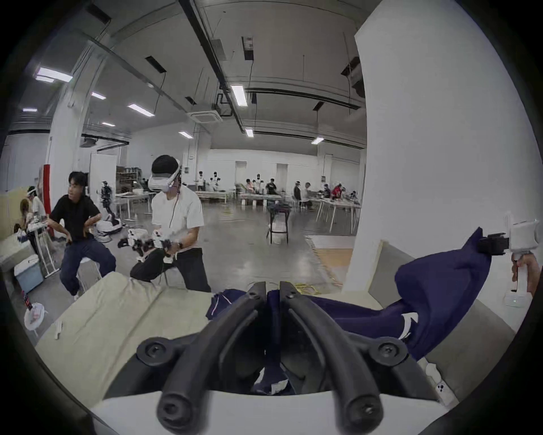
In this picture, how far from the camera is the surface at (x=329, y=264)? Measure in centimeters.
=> Estimated at 226.1 centimeters.
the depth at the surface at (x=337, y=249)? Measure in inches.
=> About 113.6 inches from the camera.
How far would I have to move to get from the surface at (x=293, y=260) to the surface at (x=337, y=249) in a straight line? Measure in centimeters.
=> That's roughly 103.4 centimeters.
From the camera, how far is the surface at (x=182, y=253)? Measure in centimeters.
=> I'd say 106.1 centimeters.
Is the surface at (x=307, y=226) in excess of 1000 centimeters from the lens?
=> No
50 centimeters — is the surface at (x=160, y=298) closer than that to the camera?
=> No
